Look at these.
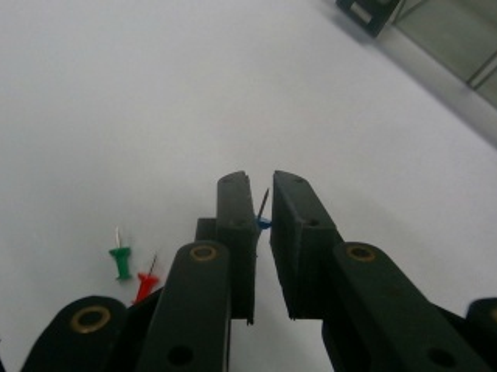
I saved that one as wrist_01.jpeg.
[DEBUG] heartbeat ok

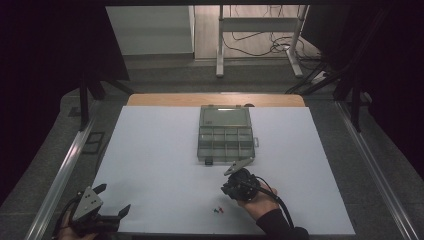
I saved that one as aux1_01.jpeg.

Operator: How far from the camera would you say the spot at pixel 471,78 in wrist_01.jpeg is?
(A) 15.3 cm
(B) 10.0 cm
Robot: (A) 15.3 cm
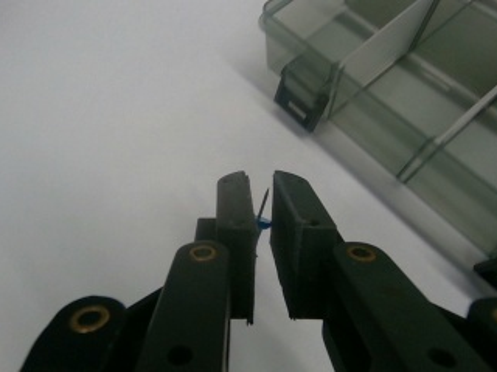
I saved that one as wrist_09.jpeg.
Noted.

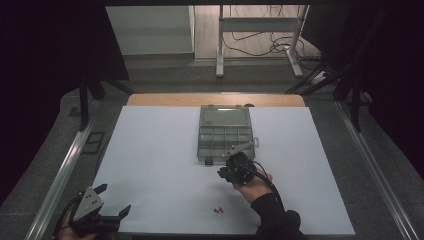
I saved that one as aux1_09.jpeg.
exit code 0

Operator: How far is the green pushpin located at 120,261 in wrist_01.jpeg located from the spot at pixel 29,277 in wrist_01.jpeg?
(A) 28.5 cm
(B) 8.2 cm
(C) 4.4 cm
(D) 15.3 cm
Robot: (C) 4.4 cm
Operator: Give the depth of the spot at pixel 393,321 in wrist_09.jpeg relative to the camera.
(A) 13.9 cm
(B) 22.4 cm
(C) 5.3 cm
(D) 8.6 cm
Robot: (C) 5.3 cm
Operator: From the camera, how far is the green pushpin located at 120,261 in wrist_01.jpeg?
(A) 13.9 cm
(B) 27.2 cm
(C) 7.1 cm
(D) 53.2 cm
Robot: (A) 13.9 cm
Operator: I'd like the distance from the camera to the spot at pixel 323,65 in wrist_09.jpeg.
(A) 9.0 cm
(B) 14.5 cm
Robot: (B) 14.5 cm
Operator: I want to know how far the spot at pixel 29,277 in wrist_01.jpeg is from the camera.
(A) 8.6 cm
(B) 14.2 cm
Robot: (B) 14.2 cm
